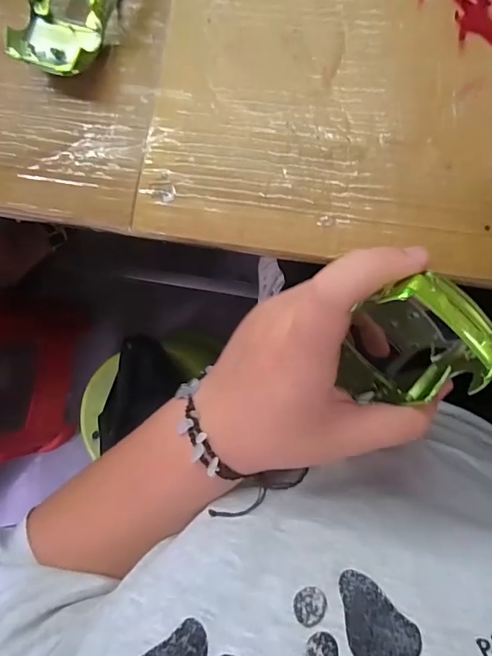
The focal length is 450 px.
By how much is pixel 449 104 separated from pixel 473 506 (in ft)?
0.813

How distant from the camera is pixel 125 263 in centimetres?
101.4

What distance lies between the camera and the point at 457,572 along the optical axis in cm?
24.5

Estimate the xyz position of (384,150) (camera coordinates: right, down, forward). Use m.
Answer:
(0.082, -0.106, 0.254)

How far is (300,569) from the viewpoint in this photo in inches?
9.11

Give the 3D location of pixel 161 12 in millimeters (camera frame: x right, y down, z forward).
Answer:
(-54, -205, 275)

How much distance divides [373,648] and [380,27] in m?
0.327

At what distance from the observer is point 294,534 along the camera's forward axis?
0.244m

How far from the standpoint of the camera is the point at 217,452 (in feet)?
0.780

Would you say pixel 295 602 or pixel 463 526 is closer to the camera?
pixel 295 602

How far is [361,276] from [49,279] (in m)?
0.892

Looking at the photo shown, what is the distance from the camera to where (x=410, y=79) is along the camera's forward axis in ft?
0.830

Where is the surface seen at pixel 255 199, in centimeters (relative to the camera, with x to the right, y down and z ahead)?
(0.6, -7.9, 26.6)

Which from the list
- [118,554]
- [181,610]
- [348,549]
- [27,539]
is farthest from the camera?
[27,539]

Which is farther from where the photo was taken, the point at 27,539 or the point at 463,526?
the point at 27,539

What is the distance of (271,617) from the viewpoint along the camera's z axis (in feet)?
0.707

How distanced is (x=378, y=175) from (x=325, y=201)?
34mm

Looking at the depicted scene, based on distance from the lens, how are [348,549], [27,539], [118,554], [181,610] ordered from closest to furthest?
[181,610] < [348,549] < [118,554] < [27,539]

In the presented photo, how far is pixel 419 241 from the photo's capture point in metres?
0.252

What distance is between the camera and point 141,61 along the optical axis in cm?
27.8

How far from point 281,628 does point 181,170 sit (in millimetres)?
245

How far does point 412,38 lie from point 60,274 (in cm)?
85.1

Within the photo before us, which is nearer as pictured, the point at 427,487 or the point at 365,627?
the point at 365,627
